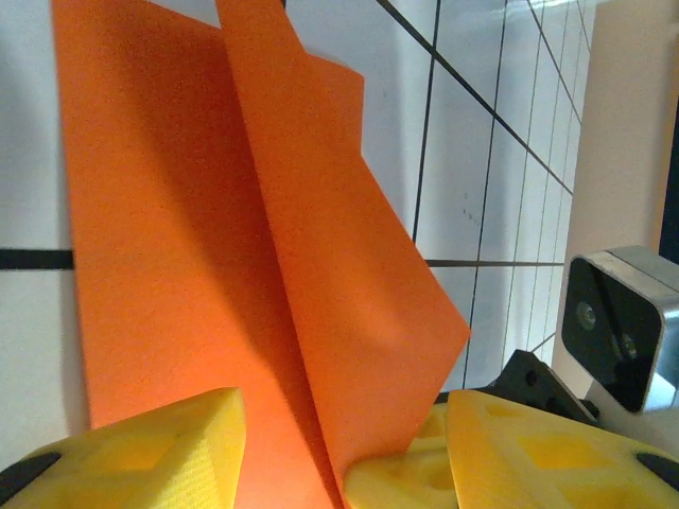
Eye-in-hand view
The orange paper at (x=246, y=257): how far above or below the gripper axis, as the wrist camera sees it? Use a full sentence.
The end-effector-frame vertical offset from the gripper line to the orange paper at (x=246, y=257) comes out to 0.8 inches up.
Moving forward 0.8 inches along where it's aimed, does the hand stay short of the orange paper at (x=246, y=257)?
Yes
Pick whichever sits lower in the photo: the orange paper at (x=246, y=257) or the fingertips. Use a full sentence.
The fingertips are lower in the photo.
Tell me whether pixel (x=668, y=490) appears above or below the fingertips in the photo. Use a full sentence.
Pixel (x=668, y=490) appears below the fingertips in the photo.
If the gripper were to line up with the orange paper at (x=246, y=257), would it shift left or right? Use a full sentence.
In this image, the orange paper at (x=246, y=257) sits on the gripper's left.
